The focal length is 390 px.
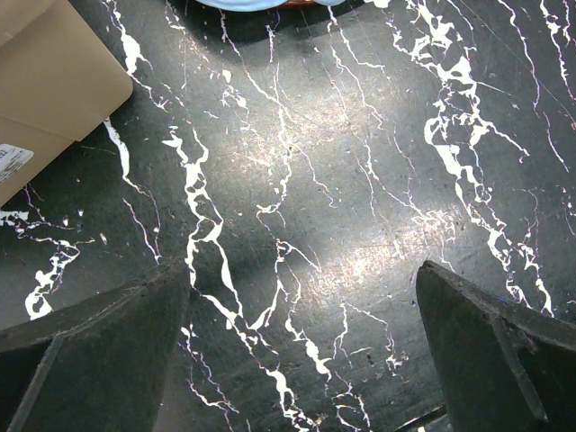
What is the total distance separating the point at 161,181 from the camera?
0.287 m

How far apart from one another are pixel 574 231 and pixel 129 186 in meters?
0.357

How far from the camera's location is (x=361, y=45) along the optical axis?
0.967ft

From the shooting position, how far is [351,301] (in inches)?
11.76

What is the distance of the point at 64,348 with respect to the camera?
0.248ft

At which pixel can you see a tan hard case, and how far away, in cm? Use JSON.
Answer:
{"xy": [5, 90], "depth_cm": 17.4}

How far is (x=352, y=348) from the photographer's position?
0.983ft

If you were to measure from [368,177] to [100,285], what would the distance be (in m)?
0.213

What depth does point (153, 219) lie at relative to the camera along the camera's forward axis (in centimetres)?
28.7

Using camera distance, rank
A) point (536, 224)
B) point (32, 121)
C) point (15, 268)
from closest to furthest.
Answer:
point (32, 121), point (15, 268), point (536, 224)

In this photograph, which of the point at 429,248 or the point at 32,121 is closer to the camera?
the point at 32,121

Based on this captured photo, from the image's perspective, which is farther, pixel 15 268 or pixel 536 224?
pixel 536 224

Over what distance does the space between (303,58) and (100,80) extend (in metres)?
0.141

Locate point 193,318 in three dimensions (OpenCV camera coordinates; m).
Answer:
(-0.070, 0.076, 0.290)

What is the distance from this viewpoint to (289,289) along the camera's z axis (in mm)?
295

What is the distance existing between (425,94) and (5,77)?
264 mm

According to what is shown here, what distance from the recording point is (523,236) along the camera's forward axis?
0.308m

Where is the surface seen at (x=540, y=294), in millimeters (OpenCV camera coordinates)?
(210, 66, 310)
